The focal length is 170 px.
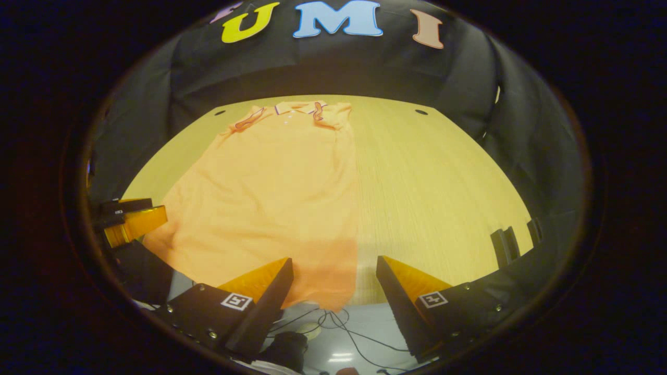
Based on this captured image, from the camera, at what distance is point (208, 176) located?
0.22 metres

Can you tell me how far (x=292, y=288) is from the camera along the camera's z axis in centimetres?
12.8

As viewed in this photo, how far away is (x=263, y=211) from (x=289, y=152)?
0.13 metres

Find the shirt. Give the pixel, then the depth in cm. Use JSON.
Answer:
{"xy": [271, 192], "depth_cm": 20.6}

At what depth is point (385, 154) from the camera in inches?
11.06

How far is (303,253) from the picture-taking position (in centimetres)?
15.3

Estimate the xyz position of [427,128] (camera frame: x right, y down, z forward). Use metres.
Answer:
(0.266, -0.204, 0.391)

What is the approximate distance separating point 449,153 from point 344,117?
0.911 feet

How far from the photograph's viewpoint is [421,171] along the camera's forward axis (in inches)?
10.02

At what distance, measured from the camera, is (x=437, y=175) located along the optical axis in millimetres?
247

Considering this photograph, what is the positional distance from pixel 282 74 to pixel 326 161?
0.60 m

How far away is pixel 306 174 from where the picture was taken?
0.763ft

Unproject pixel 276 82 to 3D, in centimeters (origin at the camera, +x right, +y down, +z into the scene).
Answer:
(-24.4, -53.6, 53.7)

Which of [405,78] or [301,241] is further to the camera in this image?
[405,78]

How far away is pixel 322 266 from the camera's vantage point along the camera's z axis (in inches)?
5.72

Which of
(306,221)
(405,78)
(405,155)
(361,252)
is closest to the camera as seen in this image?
(361,252)

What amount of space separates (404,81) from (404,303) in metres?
0.81

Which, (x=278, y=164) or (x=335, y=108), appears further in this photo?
(x=335, y=108)
